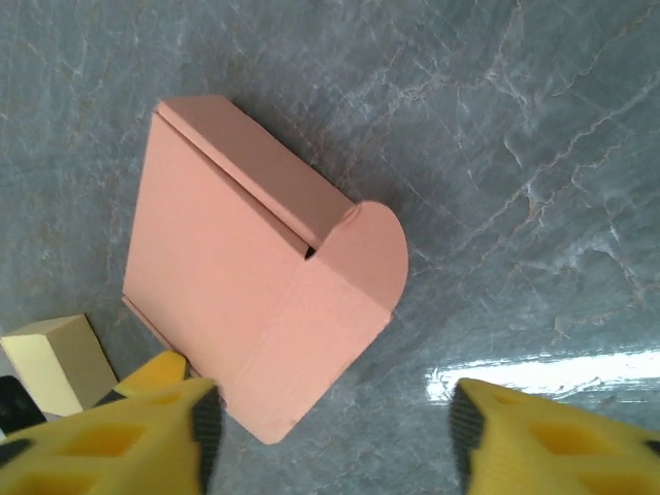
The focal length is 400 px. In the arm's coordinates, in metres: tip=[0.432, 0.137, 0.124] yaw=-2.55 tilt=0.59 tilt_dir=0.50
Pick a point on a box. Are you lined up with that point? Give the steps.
Box: at (248, 289)
Spot straight below the gripper: (469, 246)
Error right in the image ≈ -0.087 m
Error up in the image ≈ -0.025 m
Image right, in the arm's axes = (cos(yaw), sin(yaw)) = (cos(-2.55), sin(-2.55)) = (-0.830, -0.558)
Image up, in the arm's axes = (-sin(yaw), cos(yaw)) = (0.558, -0.830)
Move = error right · image right + error up · image up = -0.087 · (-0.830, -0.558) + (-0.025) · (0.558, -0.830) = (0.058, 0.069) m
New position = tip + move = (0.432, 0.137) + (0.058, 0.069) = (0.490, 0.206) m
Distance to move = √(0.058² + 0.069²) = 0.090 m
Lined up (within 0.02 m)? 0.090 ≥ 0.02, so no
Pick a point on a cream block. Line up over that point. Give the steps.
Cream block: at (52, 356)
Spot straight below the gripper: (469, 246)
Error right in the image ≈ -0.369 m
Error up in the image ≈ -0.186 m
Image right, in the arm's axes = (cos(yaw), sin(yaw)) = (cos(-2.55), sin(-2.55)) = (-0.830, -0.558)
Image up, in the arm's axes = (-sin(yaw), cos(yaw)) = (0.558, -0.830)
Move = error right · image right + error up · image up = -0.369 · (-0.830, -0.558) + (-0.186) · (0.558, -0.830) = (0.202, 0.360) m
New position = tip + move = (0.432, 0.137) + (0.202, 0.360) = (0.634, 0.497) m
Distance to move = √(0.202² + 0.360²) = 0.413 m
Already lined up (within 0.02 m)? 0.413 ≥ 0.02, so no
